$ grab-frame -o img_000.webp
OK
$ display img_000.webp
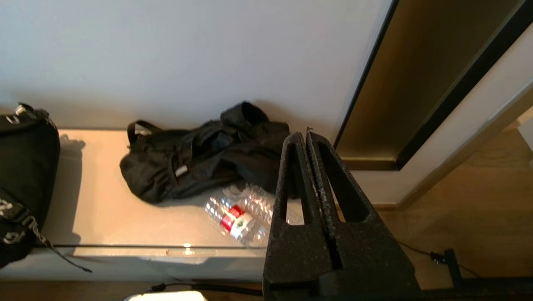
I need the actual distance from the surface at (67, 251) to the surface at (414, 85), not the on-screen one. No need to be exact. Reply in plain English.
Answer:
My estimate is 37 inches.
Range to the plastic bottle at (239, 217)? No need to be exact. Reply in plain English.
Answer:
The plastic bottle at (239, 217) sits about 24 inches away.
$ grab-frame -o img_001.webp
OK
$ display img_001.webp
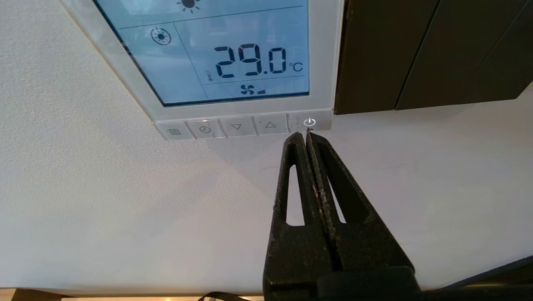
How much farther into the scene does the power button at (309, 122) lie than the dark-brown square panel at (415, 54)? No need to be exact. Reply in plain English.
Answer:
1 inch, approximately.
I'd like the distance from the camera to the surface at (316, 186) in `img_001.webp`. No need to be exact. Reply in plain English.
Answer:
Approximately 4 inches.
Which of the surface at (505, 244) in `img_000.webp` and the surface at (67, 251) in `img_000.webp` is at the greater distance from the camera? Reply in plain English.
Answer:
The farther one is the surface at (505, 244) in `img_000.webp`.
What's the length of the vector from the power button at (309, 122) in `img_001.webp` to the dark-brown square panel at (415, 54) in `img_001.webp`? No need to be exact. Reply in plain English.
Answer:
It comes to 2 inches.
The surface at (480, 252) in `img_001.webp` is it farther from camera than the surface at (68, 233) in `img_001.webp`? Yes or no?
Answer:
Yes
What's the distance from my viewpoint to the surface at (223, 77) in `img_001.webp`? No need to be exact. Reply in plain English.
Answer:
Close to 4 inches.
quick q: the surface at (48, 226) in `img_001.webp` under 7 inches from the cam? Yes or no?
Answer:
No
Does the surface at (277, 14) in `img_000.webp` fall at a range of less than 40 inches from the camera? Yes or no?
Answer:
Yes
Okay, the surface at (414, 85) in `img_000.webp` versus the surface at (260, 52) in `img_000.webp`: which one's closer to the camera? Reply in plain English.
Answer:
Closer: the surface at (260, 52) in `img_000.webp`
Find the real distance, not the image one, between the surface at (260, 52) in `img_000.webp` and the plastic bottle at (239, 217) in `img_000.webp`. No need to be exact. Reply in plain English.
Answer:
Just about 14 inches.
